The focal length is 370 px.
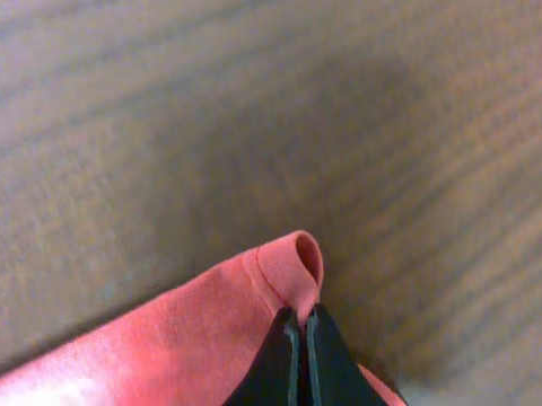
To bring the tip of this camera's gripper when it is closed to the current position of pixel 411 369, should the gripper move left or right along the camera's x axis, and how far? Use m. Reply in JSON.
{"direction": "right", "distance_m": 0.030}

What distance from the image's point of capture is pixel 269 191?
0.103 meters

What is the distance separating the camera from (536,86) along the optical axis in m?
0.094

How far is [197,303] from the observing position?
0.323 feet

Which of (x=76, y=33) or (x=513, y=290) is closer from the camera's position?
(x=513, y=290)

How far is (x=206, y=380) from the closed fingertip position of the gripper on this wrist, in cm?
2.8

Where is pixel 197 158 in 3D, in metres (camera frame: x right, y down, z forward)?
(-0.021, -0.013, 0.106)

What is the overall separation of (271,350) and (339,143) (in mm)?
57

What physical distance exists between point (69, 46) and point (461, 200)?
122mm

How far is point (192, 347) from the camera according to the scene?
0.098 meters

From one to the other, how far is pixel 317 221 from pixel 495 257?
4.9 centimetres

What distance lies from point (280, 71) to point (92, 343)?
0.298 ft

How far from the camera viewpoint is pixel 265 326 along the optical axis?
96 mm

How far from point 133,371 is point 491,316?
96mm

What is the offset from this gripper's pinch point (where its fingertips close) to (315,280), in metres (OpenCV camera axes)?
(0.004, -0.014, 0.001)

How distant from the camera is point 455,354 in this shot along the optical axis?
93 mm

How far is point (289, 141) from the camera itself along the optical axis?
0.337ft

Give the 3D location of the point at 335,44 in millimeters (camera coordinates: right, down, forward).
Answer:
(19, -45, 103)

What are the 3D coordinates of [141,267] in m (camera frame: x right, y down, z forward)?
(-0.036, 0.018, 0.106)

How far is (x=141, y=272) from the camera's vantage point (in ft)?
0.347

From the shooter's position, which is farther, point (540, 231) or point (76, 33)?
point (76, 33)

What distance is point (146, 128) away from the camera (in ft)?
0.356
